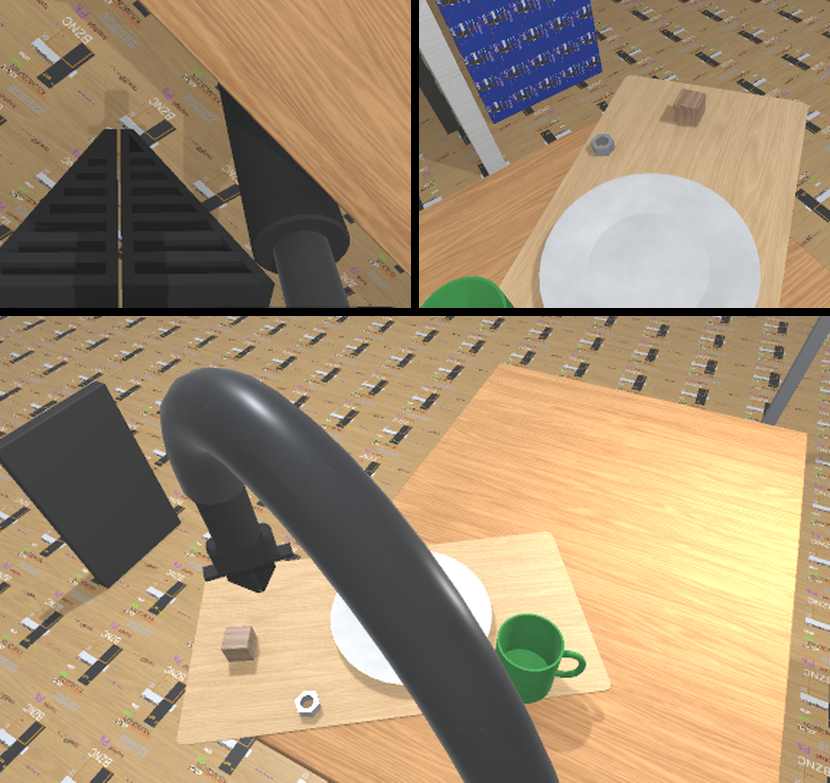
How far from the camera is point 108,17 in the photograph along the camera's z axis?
132.3cm

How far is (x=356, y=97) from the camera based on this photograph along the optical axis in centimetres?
51.9

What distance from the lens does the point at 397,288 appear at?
2.108 meters

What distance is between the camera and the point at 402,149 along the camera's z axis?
0.564m

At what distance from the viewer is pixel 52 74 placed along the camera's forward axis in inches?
55.52

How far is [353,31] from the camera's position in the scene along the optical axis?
0.475 m
